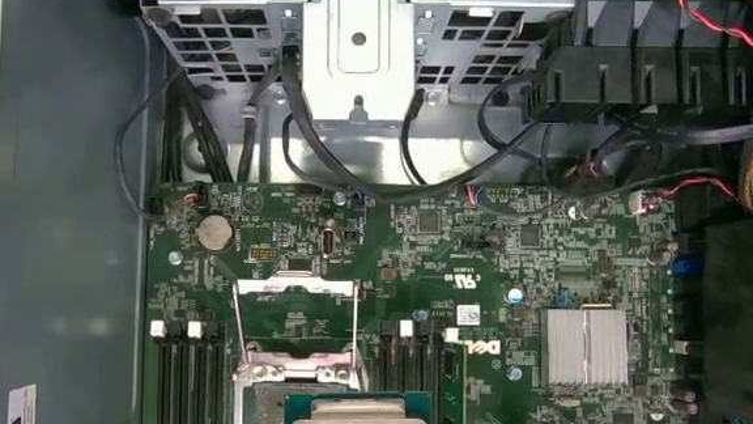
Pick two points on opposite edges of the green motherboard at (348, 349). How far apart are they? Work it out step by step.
Physical size ≈ 29.8 cm
Endpoints: (146, 349), (671, 350)
Size in the image = sqrt((671 - 146)^2 + (350 - 349)^2) = 525 px
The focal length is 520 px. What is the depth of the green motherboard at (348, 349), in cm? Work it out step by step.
Distance from the camera = focal length * physical size / size in the image = 520 * 29.8 / 525 = 29.5 cm
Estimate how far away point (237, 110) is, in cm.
32.2
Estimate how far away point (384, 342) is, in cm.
28.8
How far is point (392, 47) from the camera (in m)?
0.222
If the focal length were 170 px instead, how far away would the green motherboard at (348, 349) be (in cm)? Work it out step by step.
Distance from the camera = focal length * physical size / size in the image = 170 * 29.8 / 525 = 9.6 cm
